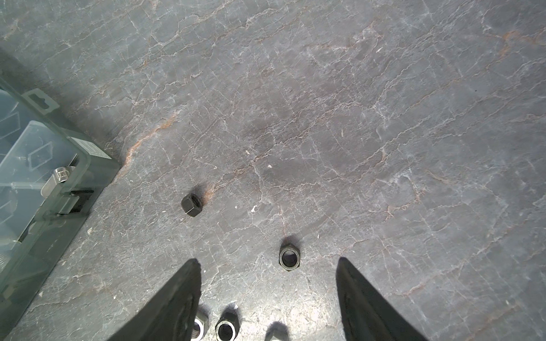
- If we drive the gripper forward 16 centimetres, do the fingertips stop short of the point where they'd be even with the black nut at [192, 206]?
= No.
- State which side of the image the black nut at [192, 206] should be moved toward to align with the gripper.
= right
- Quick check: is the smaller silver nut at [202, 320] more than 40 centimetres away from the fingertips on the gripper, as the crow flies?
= No.
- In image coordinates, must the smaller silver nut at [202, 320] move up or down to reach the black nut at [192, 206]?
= up
